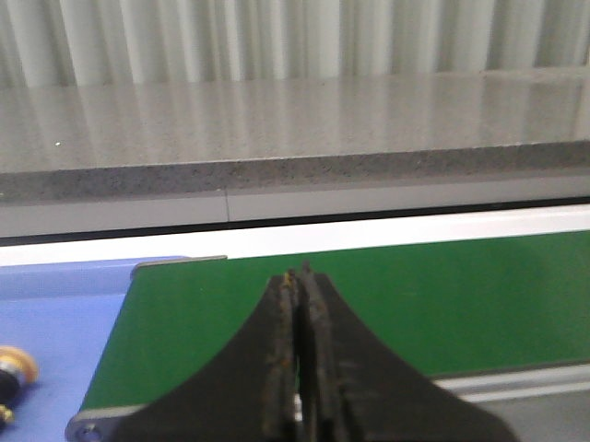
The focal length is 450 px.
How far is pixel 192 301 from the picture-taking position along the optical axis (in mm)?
331

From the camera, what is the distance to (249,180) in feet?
1.799

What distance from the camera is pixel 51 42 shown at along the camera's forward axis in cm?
98.2

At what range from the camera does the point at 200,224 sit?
22.74 inches

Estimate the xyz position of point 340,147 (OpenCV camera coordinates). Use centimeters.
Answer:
(5.6, -6.6, 56.7)

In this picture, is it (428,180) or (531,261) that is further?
(428,180)

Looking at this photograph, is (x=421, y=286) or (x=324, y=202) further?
(x=324, y=202)

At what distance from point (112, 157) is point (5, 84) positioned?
0.646 metres

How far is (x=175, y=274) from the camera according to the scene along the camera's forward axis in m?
0.363

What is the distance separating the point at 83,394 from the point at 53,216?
0.279 m

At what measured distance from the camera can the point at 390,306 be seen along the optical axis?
12.51 inches

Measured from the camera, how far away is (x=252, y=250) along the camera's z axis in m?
0.517

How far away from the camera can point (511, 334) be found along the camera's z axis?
0.287 meters

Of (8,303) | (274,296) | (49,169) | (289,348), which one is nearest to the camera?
(289,348)

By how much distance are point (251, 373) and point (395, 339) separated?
0.234 meters

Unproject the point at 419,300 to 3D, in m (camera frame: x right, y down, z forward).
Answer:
(0.088, 0.071, 0.322)

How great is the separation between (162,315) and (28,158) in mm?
360

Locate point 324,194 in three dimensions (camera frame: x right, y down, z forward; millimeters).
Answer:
(36, -7, 576)

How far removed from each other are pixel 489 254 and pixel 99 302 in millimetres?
358

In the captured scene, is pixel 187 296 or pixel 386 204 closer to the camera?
pixel 187 296

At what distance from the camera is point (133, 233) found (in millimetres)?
573

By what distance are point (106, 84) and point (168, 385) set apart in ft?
2.986

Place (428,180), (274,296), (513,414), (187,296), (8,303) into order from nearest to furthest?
(274,296) < (513,414) < (187,296) < (8,303) < (428,180)
